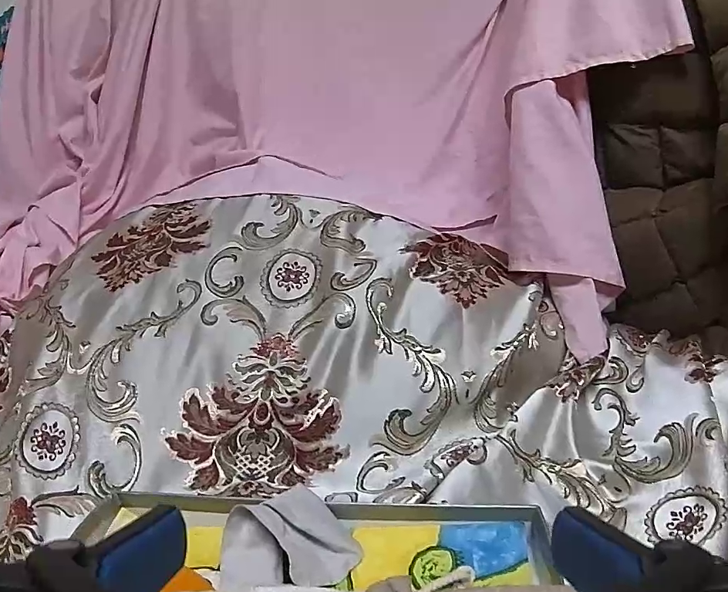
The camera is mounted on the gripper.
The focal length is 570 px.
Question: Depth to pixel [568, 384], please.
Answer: 523 millimetres

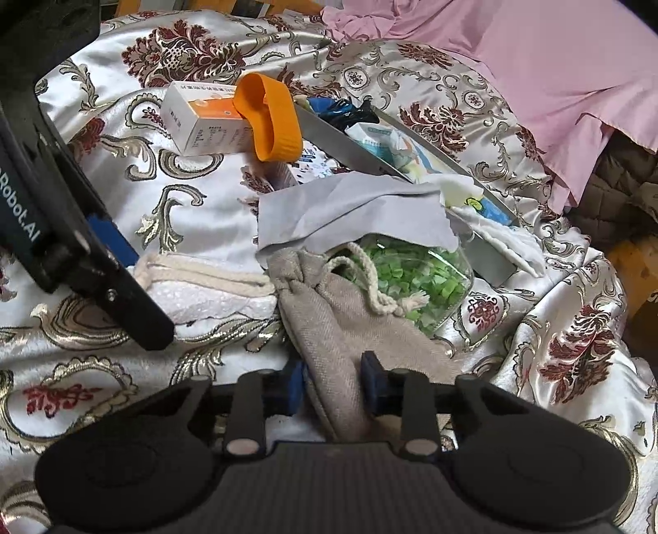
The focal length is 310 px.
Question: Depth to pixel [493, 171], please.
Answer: 563 millimetres

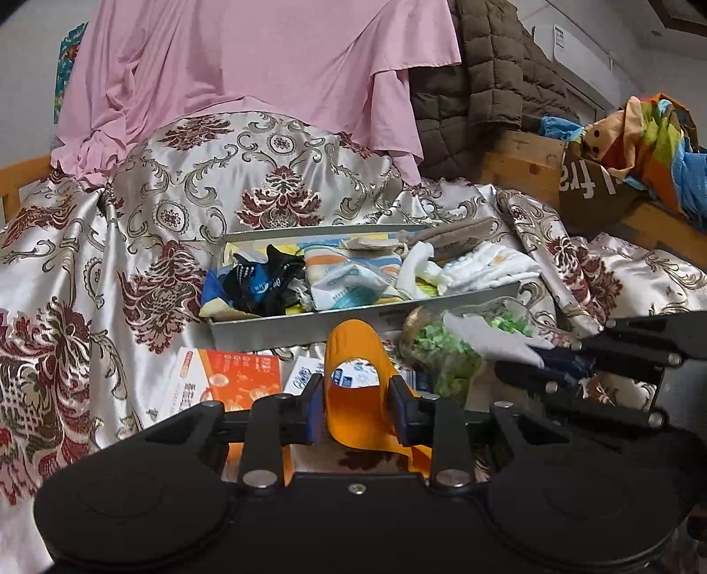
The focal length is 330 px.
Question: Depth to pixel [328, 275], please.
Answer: 303 millimetres

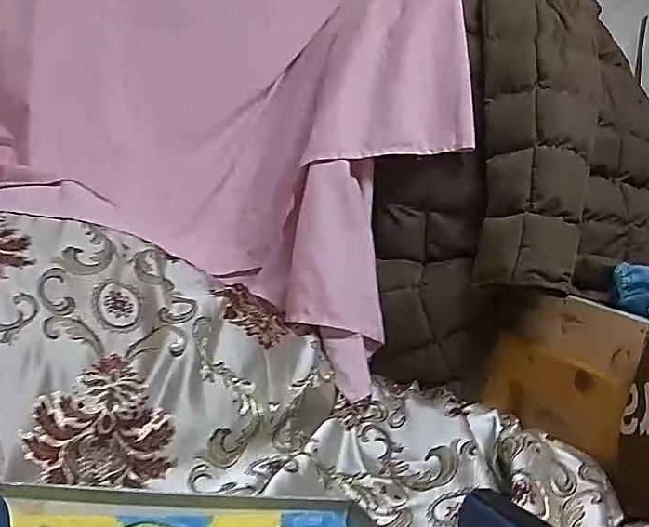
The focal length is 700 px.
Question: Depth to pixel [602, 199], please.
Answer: 979 millimetres

